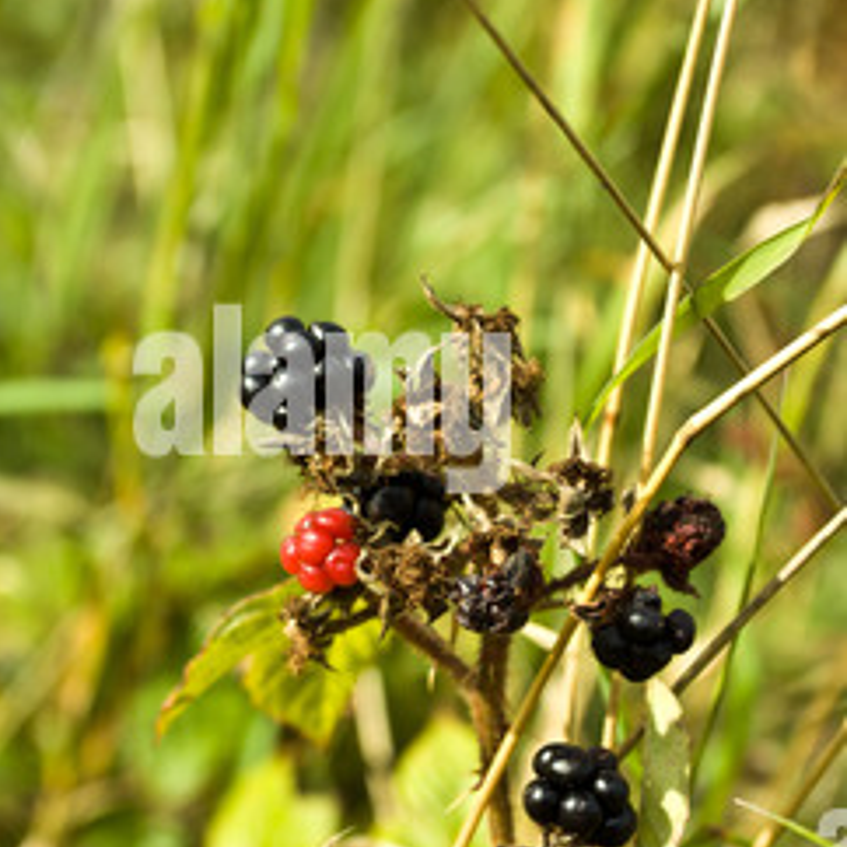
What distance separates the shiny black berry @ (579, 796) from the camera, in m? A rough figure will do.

The z-distance from the camera to the shiny black berry @ (579, 796) is 0.29 m.

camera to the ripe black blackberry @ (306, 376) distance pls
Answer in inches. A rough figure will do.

Measured from the camera, the ripe black blackberry @ (306, 376) is 11 in away.

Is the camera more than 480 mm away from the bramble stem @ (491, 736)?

no

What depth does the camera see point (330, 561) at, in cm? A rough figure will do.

In this image, the depth of point (330, 561) is roughly 28 cm.

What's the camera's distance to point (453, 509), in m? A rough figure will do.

From the lens, point (453, 509) is about 0.29 m away.

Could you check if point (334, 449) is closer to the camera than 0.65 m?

yes

